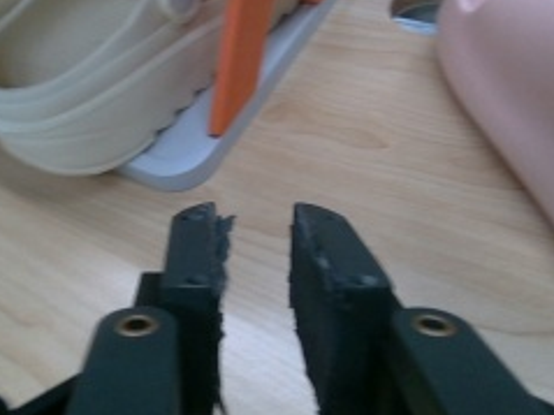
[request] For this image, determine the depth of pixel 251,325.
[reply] 20.1 cm
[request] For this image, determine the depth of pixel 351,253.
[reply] 8.3 cm
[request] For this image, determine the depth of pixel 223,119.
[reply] 24.0 cm
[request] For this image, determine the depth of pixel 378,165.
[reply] 23.8 cm
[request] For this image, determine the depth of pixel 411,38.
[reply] 28.4 cm
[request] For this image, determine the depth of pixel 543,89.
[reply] 19.7 cm
